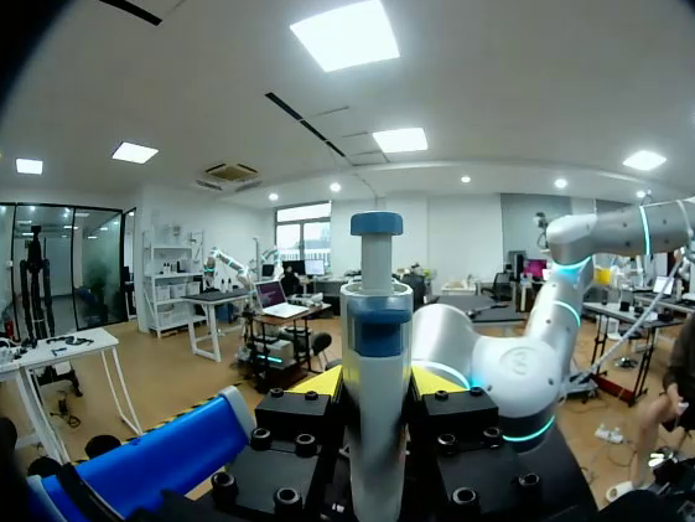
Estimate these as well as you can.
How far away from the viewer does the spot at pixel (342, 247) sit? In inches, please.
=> roughly 227.7 in
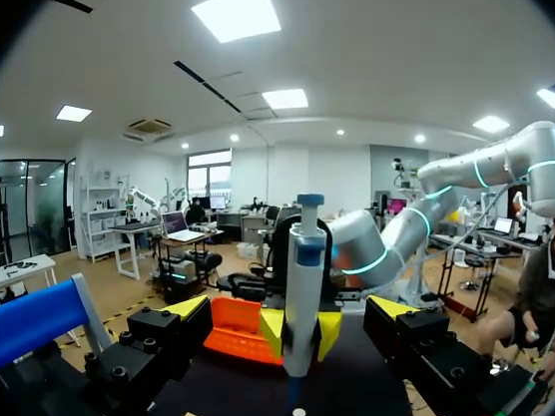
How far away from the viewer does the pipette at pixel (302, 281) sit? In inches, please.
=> roughly 5.1 in
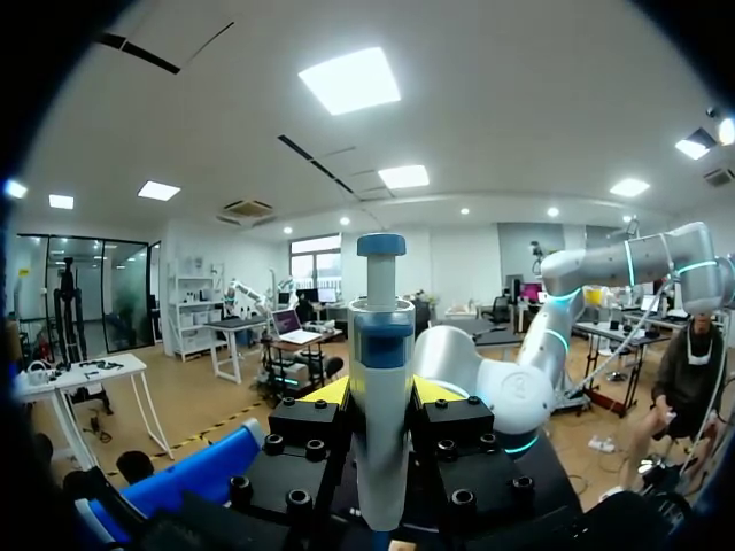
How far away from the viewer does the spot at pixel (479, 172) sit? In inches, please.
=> roughly 109.3 in
